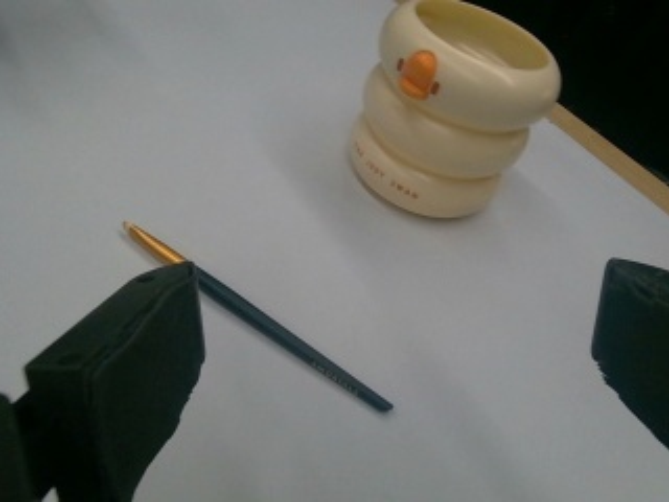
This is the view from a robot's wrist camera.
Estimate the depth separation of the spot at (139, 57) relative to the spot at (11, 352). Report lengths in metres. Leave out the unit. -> 0.145
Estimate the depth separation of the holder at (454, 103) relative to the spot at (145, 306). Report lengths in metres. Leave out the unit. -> 0.144
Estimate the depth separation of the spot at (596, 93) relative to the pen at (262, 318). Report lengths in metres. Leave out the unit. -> 1.635
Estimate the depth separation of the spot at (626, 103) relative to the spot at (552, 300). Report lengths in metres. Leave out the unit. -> 1.534
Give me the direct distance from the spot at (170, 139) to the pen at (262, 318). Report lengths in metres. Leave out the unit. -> 0.137
